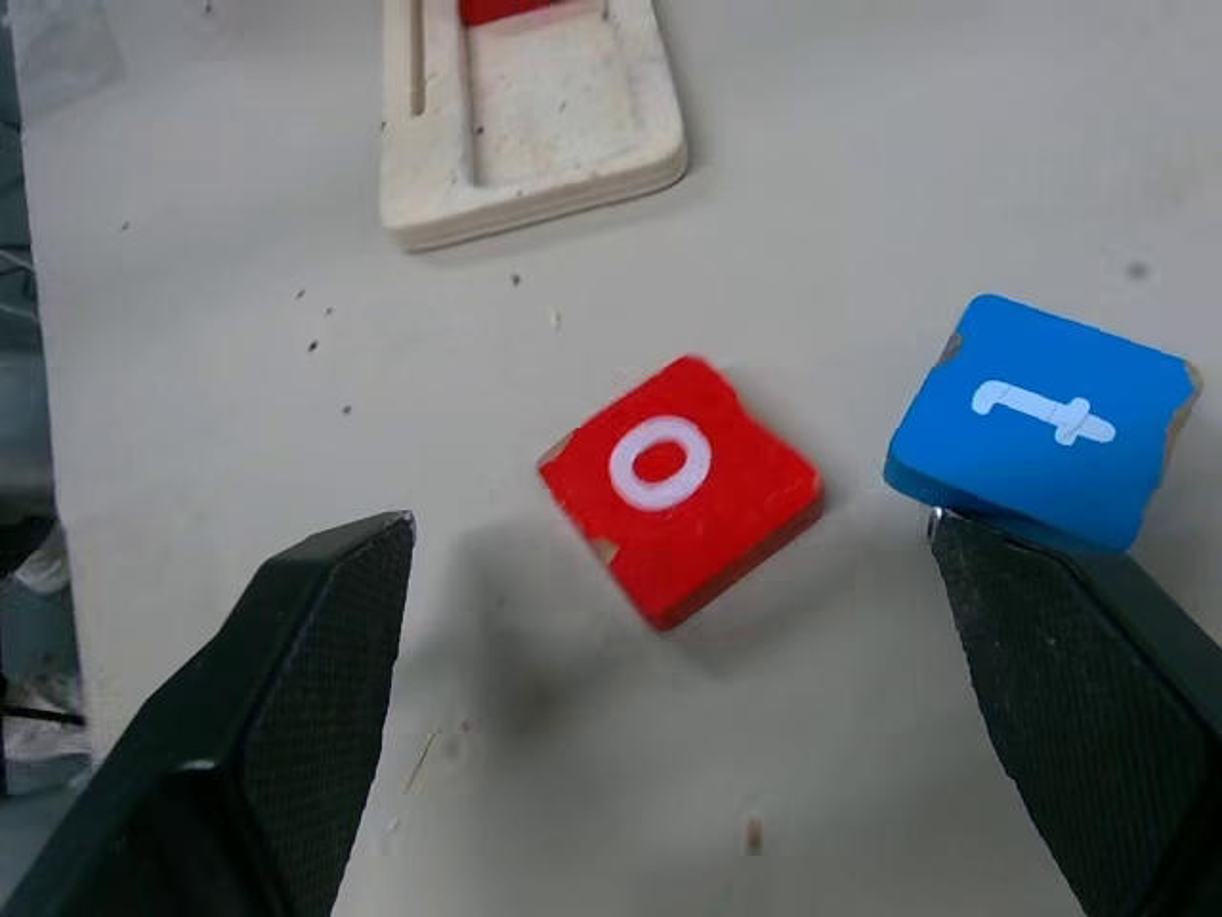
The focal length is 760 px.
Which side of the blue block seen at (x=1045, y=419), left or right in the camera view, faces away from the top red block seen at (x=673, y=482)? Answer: right
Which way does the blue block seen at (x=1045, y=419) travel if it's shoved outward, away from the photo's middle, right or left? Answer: right
